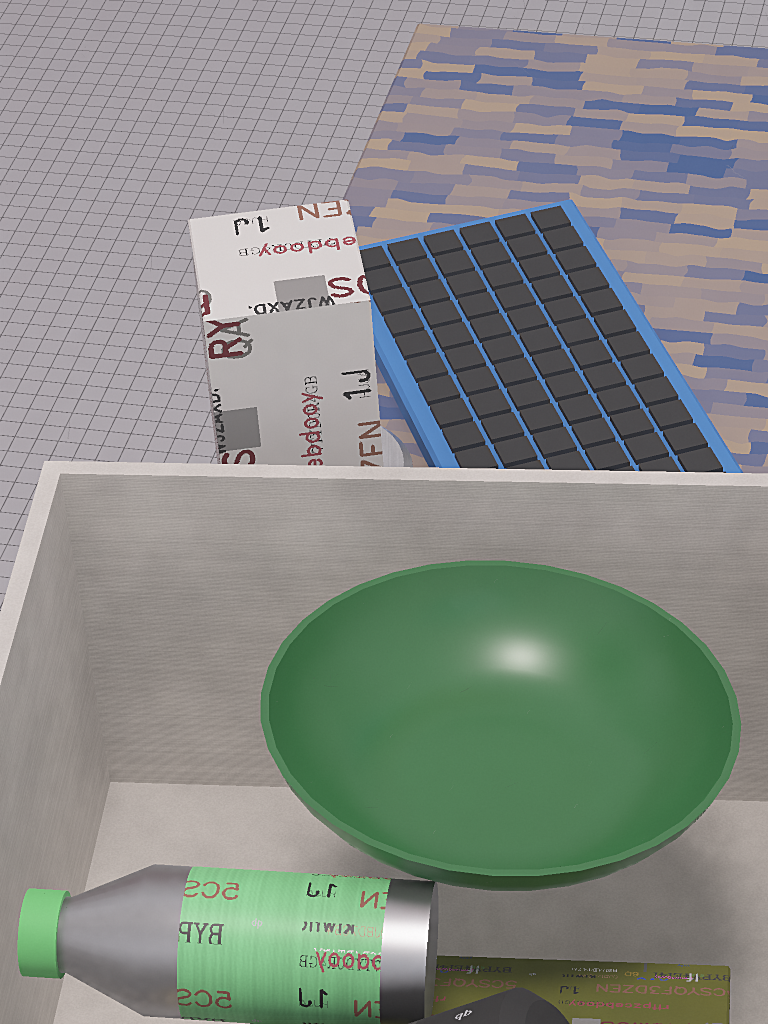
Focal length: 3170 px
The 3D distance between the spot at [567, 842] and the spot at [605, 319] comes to 0.5m.
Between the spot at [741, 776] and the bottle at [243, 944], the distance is 0.3m.
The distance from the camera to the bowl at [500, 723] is 1.2m.
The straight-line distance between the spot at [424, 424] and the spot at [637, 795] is 0.4m.
